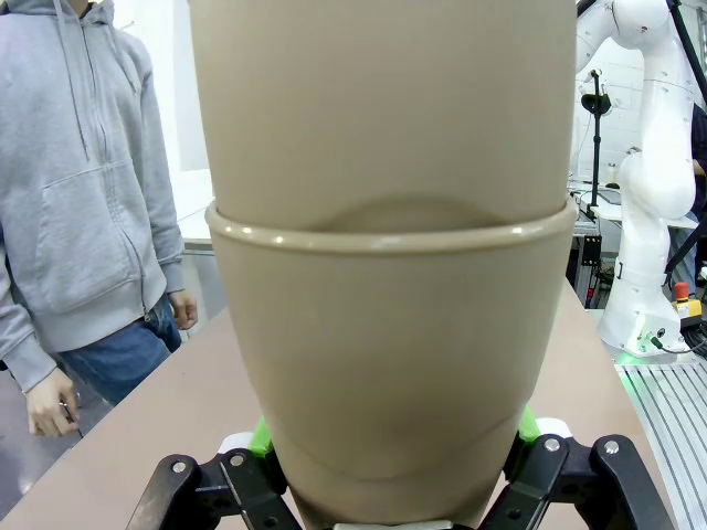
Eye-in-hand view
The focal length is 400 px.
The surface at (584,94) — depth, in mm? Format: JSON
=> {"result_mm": 1684}
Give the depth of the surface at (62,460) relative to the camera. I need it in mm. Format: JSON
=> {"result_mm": 308}
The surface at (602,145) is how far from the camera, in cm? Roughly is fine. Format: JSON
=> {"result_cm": 286}
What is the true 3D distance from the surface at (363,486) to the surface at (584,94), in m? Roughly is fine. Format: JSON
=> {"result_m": 2.21}
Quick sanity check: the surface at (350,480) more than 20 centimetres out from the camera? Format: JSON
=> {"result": false}
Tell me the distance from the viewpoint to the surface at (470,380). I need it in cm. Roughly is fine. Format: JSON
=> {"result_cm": 7}
